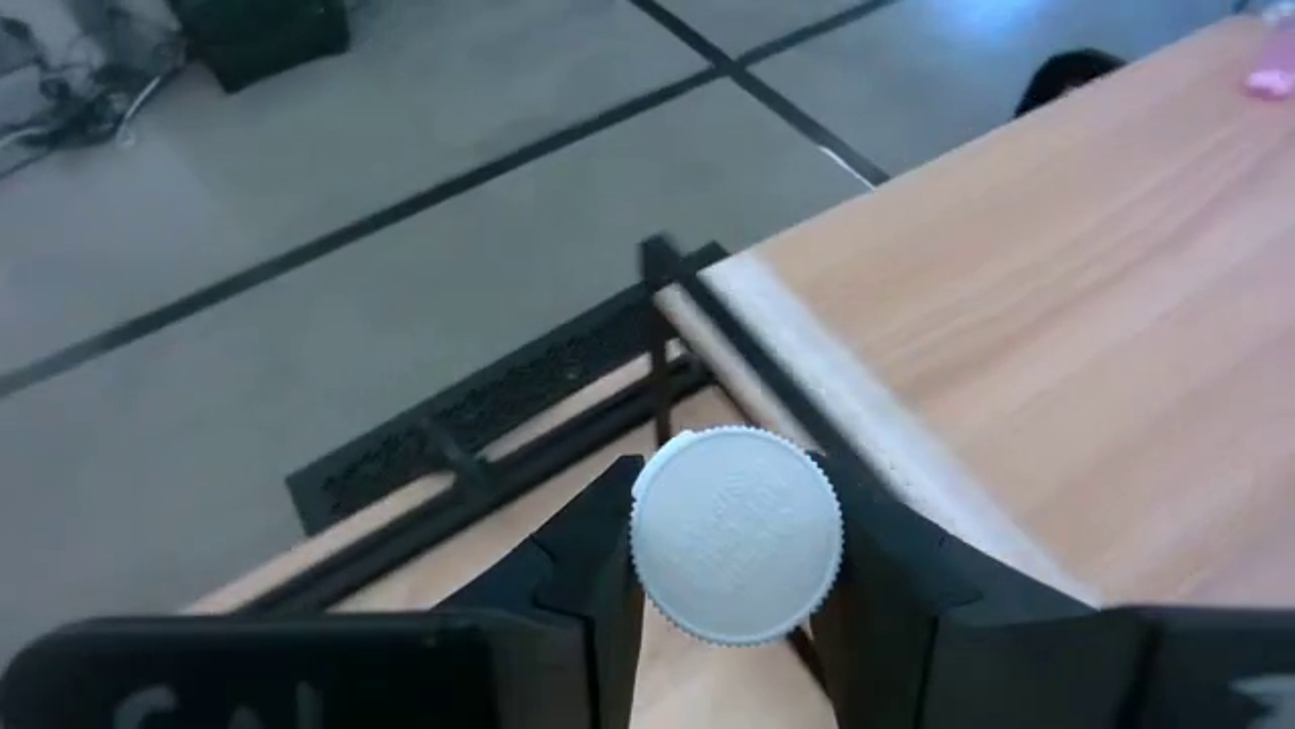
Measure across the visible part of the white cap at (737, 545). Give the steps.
True span ≈ 2.7 cm
Opposite edges: (737, 428), (737, 644)
Span in pixels = 644 - 428 = 216 px
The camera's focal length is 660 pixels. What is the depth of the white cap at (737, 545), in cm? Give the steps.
Distance from the camera = focal length · true span / span in pixels = 660 · 2.7 / 216 = 8.3 cm
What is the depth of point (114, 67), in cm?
217.3
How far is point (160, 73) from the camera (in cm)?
220.0
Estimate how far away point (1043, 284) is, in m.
0.277
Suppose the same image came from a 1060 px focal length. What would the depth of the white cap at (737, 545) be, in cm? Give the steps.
Distance from the camera = focal length · true span / span in pixels = 1060 · 2.7 / 216 = 13.2 cm
